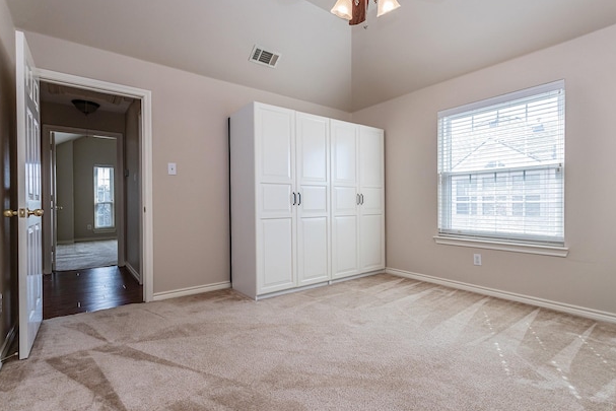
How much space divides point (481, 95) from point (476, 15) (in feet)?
2.60

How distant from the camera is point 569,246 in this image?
106 inches

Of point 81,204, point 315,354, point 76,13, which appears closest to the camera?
point 315,354

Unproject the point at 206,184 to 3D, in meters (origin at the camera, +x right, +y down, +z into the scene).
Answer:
(-1.11, -0.23, 3.46)

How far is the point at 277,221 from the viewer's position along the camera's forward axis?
3.26 m

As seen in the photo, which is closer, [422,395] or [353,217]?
[422,395]

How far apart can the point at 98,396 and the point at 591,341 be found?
3051 millimetres

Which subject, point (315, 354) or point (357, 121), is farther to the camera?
point (357, 121)

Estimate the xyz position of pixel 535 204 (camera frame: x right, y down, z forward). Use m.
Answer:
(2.11, -0.01, 2.91)

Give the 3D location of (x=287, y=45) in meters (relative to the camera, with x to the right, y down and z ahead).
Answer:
(-0.22, -1.74, 3.44)

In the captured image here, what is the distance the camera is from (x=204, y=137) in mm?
3448

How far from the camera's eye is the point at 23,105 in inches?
74.9

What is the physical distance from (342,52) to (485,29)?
1567 mm

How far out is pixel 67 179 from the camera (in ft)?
25.8

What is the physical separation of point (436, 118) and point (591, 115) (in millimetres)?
1406

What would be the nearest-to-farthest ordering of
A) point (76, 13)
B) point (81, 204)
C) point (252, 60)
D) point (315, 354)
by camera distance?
point (315, 354) < point (76, 13) < point (252, 60) < point (81, 204)

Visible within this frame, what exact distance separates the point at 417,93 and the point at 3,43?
3.80 m

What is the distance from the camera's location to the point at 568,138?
2681 mm

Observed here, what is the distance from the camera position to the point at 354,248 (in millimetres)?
3929

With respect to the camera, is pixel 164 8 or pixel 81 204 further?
pixel 81 204

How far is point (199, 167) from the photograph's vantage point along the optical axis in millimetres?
3414

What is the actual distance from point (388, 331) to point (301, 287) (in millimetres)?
1294

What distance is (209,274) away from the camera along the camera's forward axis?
3475mm
